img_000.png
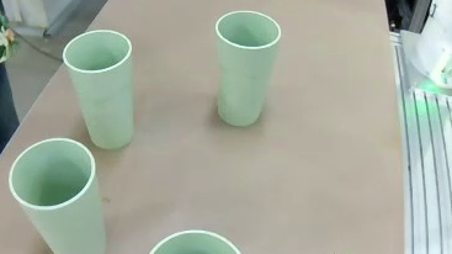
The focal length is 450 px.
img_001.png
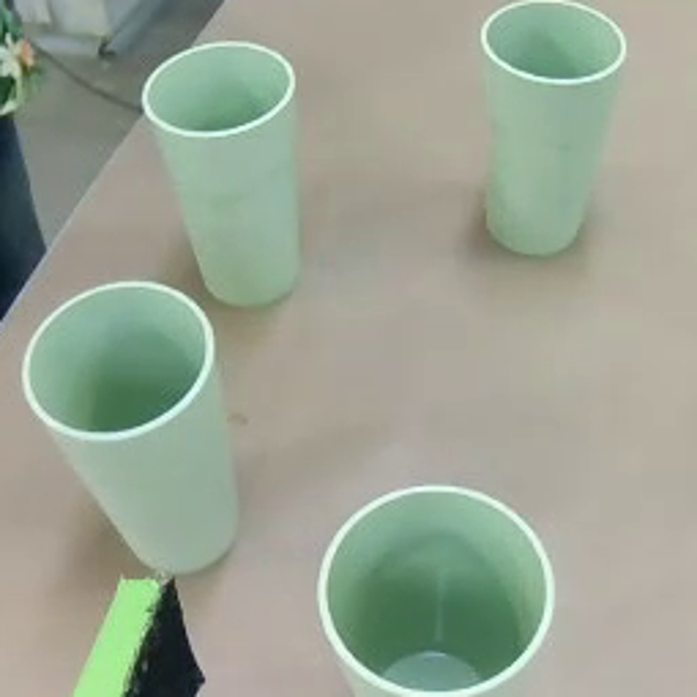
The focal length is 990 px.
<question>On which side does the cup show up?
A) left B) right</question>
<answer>A) left</answer>
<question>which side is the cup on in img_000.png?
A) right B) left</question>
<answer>B) left</answer>
